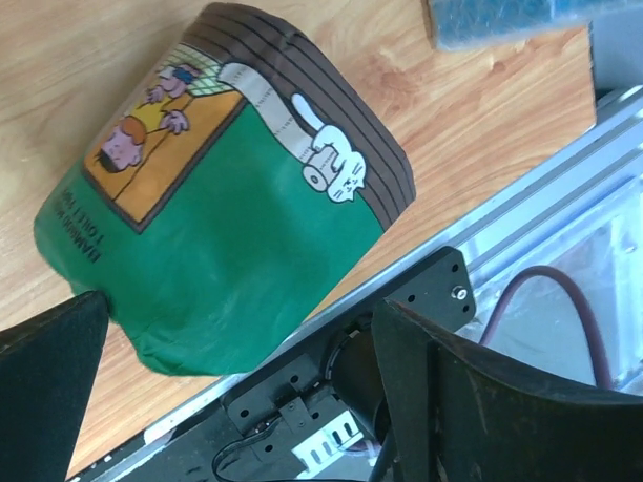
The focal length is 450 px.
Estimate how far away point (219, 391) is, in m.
0.297
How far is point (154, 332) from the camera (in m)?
0.148
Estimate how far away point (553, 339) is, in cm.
40.6
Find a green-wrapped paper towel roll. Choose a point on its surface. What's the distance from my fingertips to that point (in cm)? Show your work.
Where the fingertips would meet: pixel (237, 304), depth ≈ 14.9 cm
Green-wrapped paper towel roll: pixel (236, 188), depth ≈ 14.3 cm
Ahead = object depth - fingertip depth = 14.3 - 14.9 = -0.6 cm
Right of the fingertips ≈ 0.0 cm
Down from the fingertips ≈ -3.7 cm
Distance = √(ahead² + right² + down²) = √((-0.6)² + 0.0² + (-3.7)²) = 3.7 cm
